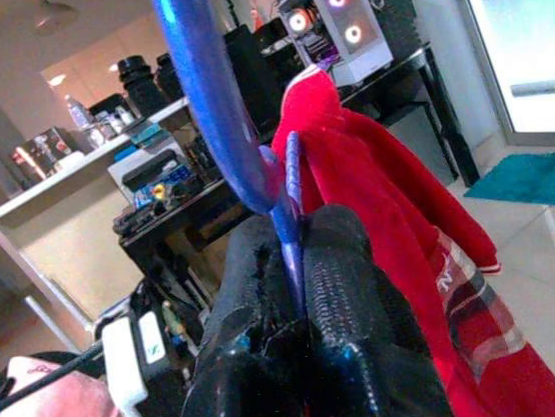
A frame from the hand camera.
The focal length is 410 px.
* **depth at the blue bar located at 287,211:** 7.4 cm
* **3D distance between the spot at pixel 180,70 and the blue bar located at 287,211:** 3.2 cm
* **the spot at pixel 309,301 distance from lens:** 6.6 cm
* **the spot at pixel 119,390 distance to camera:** 20.6 cm
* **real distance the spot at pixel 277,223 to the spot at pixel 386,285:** 2.2 cm
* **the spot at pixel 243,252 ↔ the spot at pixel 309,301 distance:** 1.7 cm
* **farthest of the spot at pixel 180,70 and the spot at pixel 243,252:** the spot at pixel 243,252
